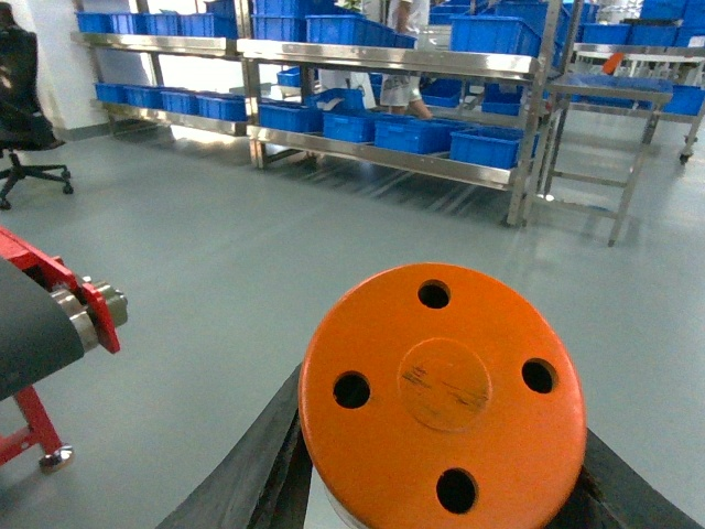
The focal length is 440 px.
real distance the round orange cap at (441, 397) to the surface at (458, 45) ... 96.6 inches.
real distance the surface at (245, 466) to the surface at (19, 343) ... 21.5 inches.
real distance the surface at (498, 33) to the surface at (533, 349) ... 94.0 inches.
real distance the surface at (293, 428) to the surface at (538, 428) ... 1.5 inches.
